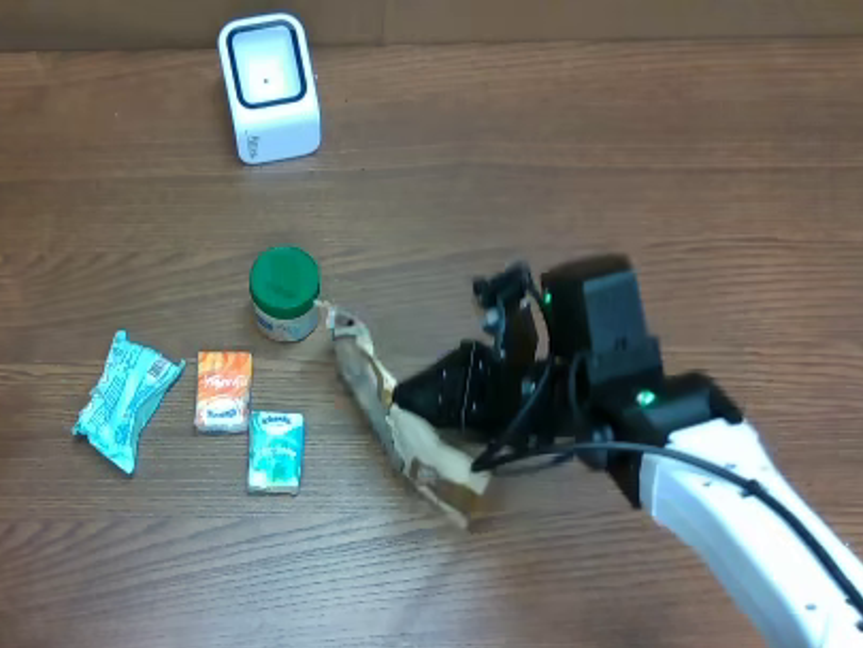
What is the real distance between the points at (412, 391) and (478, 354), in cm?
9.2
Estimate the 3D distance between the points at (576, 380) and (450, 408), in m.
0.09
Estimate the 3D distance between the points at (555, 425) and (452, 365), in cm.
10.1
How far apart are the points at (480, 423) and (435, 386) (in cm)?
8.1
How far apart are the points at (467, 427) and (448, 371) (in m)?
0.07
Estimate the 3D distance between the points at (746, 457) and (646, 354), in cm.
11.3
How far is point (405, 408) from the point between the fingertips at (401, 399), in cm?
1.5
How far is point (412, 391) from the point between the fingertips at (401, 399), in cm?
1.8
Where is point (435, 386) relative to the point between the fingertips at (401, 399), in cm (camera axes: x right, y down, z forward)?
2.6, -1.1, -1.9
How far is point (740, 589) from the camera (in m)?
0.52
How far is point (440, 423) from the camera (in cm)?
72.3
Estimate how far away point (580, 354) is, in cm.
65.9
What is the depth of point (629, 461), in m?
0.59
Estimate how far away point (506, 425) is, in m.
0.72
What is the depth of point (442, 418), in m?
0.72
